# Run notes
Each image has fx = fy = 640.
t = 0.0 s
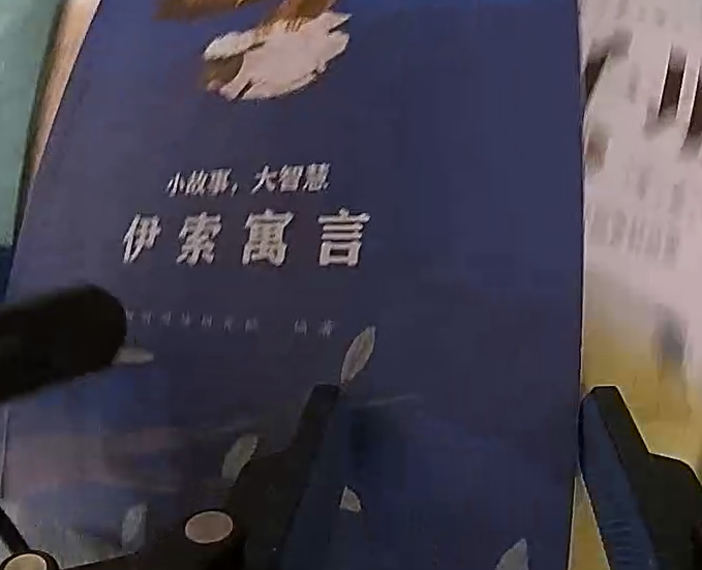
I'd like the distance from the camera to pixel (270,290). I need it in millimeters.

135 mm

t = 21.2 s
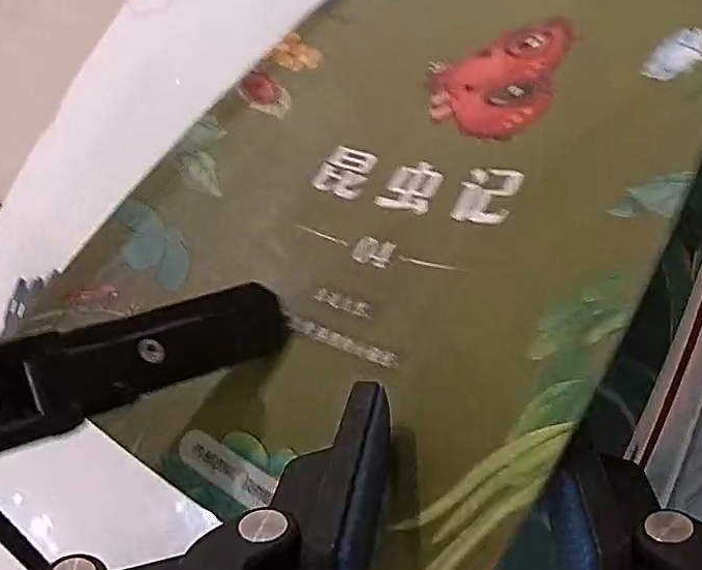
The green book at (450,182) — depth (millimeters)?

149 mm

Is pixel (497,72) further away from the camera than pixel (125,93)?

No

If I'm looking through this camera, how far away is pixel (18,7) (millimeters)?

961 mm

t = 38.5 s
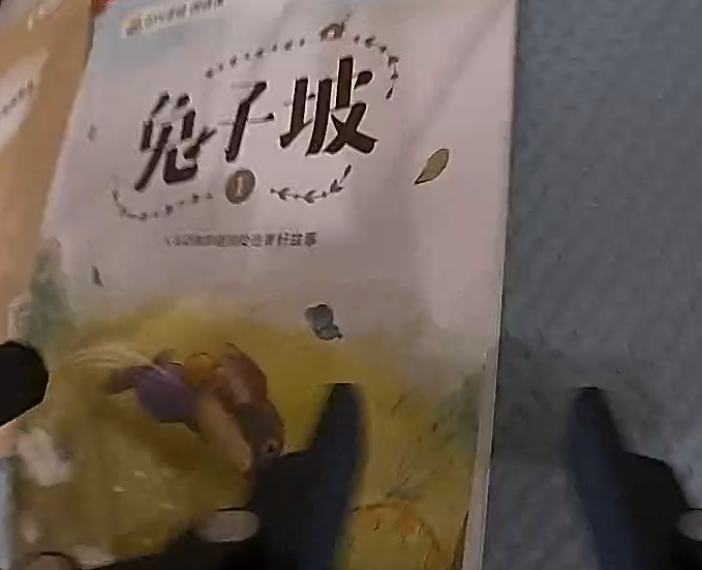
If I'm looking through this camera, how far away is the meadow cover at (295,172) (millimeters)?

172 mm

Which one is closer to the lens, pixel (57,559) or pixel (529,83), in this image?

Pixel (57,559)

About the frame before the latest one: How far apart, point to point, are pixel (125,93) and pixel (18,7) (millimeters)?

825 mm

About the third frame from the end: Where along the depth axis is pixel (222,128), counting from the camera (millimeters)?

154 mm

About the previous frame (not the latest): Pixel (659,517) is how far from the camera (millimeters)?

73 mm

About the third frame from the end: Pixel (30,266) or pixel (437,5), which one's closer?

Pixel (437,5)

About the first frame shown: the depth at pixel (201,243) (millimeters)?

146 mm

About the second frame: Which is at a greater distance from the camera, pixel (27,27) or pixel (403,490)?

Pixel (27,27)

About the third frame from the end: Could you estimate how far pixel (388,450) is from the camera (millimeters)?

117 mm

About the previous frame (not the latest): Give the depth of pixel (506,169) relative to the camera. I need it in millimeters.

142 mm

